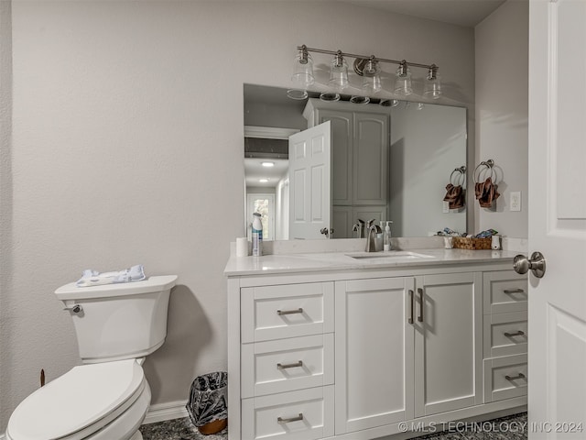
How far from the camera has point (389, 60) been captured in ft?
6.50

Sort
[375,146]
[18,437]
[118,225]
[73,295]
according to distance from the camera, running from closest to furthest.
[18,437] < [73,295] < [118,225] < [375,146]

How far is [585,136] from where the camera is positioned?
62 centimetres

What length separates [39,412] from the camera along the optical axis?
100 cm

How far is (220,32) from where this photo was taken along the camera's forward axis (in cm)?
175

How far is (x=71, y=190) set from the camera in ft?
5.16

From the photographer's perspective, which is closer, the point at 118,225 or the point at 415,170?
the point at 118,225

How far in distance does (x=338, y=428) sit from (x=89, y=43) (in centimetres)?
227

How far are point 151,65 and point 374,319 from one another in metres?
1.77

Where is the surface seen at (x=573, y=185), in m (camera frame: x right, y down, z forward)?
(0.60, -0.07, 0.65)

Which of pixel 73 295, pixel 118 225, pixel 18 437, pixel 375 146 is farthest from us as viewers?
pixel 375 146

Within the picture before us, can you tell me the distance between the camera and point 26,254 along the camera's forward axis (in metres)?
1.52

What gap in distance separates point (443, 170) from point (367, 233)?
0.76 meters

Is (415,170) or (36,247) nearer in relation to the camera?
(36,247)

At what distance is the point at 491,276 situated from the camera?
1585mm

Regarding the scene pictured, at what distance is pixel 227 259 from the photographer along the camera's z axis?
175cm

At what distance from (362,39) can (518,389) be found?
2265mm

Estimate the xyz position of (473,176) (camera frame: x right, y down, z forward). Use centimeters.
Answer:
(130, -31, 217)

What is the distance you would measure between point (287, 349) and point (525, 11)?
94.5 inches

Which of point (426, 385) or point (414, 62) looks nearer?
point (426, 385)

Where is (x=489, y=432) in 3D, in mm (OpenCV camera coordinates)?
(1009, 1089, 1555)

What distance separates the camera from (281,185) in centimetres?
184

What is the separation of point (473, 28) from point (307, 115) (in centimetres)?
147
